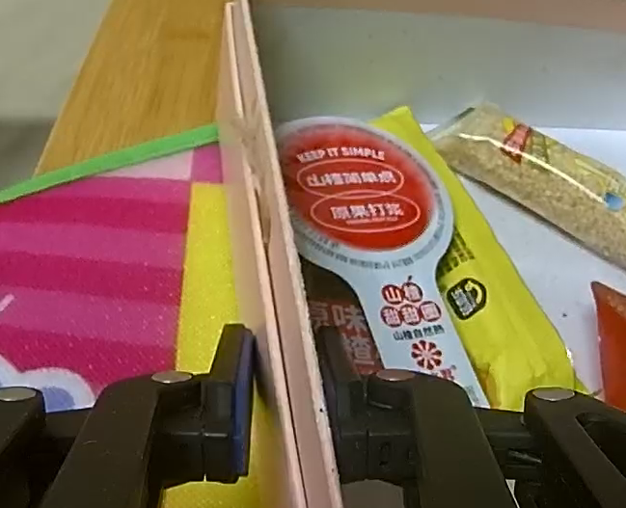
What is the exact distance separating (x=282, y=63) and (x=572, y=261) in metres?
0.127

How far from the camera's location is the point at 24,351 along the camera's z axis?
18.4 cm

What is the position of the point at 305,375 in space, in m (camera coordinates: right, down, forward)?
(-0.001, 0.019, 0.112)

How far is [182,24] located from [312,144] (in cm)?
16.4

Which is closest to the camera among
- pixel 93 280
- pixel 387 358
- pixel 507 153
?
pixel 387 358

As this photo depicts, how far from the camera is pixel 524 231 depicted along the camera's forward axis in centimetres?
25.2

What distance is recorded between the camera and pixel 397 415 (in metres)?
0.098

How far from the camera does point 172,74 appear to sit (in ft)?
1.019

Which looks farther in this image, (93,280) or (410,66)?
(410,66)

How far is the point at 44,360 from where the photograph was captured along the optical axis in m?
0.184

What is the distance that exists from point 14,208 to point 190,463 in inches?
6.43

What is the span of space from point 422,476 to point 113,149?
0.720 ft

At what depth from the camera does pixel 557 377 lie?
188mm

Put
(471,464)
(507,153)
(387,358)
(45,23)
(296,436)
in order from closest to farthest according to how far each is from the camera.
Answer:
(471,464)
(296,436)
(387,358)
(507,153)
(45,23)

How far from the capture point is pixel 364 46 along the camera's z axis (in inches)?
10.23

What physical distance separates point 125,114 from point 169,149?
3.9 cm

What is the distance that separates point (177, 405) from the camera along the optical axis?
0.319 ft

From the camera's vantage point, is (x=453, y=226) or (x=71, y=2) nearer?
(x=453, y=226)

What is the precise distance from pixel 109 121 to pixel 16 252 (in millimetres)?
88

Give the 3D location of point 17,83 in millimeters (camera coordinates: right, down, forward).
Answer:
(-194, -109, 437)

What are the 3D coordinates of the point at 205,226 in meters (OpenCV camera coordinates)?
(-0.035, -0.009, 0.233)

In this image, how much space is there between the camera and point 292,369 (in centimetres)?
11.7

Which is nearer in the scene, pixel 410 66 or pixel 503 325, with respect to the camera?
pixel 503 325
